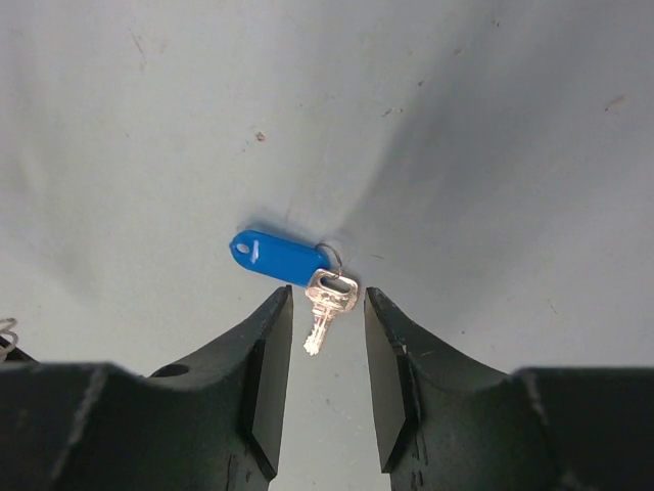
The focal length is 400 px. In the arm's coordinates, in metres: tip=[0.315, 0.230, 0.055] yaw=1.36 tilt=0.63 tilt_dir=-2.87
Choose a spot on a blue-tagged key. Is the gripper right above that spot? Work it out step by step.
Blue-tagged key: pixel (289, 261)
Going straight down, the gripper lands at: (356, 257)
Gap right in the image ≈ -0.031 m
Gap up in the image ≈ -0.003 m
Image right, in the arm's axes = (cos(yaw), sin(yaw)) = (cos(1.36), sin(1.36)) = (0.209, 0.978)
Image up, in the arm's axes = (-sin(yaw), cos(yaw)) = (-0.978, 0.209)
Move = gap right × image right + gap up × image up = -0.031 × (0.209, 0.978) + (-0.003) × (-0.978, 0.209) = (-0.004, -0.031) m
Target = tip + move = (0.315, 0.230) + (-0.004, -0.031) = (0.311, 0.199) m
Length of the move = √((-0.004)² + (-0.031)²) = 0.031 m
Lined up (within 0.02 m)? 0.031 ≥ 0.02, so no
